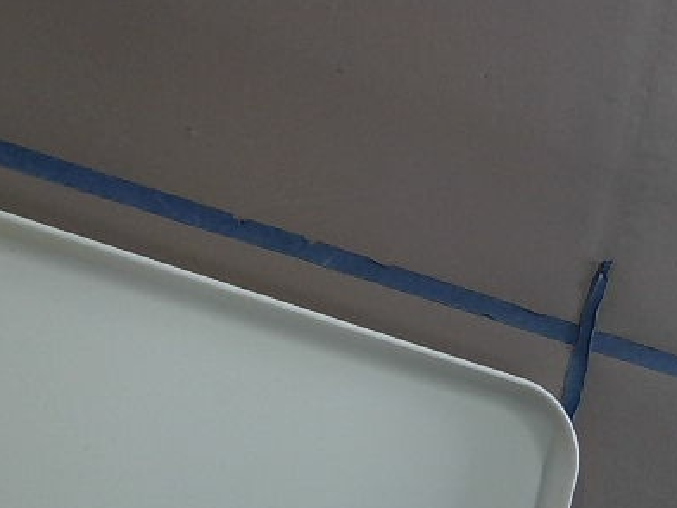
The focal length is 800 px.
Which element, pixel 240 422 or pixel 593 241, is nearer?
pixel 240 422

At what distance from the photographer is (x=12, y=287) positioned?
320 millimetres

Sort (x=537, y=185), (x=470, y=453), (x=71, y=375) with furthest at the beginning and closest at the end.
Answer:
(x=537, y=185) > (x=470, y=453) > (x=71, y=375)

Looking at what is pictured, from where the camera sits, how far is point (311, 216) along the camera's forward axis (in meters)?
0.348

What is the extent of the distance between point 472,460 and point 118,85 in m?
0.217

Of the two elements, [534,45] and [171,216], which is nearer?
[171,216]

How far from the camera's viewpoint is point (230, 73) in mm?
349

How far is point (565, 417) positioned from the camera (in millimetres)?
344

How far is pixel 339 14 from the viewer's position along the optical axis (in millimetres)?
362

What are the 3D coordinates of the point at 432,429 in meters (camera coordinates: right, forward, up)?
(0.040, 0.343, -0.075)

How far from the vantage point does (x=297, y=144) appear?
0.351m

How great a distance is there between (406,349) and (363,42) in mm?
139

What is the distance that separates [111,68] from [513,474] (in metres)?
0.242

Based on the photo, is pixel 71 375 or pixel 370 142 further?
pixel 370 142

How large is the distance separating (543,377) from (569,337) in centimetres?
2.3

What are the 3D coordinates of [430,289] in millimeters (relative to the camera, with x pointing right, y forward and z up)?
(41, 354, -16)

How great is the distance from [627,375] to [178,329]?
204 millimetres

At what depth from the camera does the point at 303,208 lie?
0.348 m

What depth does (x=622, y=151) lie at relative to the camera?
1.248 ft

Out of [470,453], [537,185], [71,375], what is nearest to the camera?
[71,375]

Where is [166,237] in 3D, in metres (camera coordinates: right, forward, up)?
(-0.070, 0.336, 0.007)

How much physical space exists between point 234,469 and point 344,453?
1.77 inches

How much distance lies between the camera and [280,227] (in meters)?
0.345
